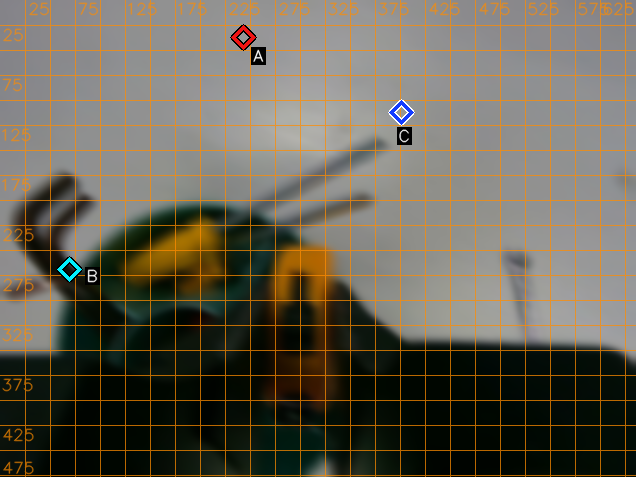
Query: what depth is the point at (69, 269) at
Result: 0.171 metres
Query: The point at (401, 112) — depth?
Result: 0.268 metres
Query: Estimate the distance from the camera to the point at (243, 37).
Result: 0.275 metres
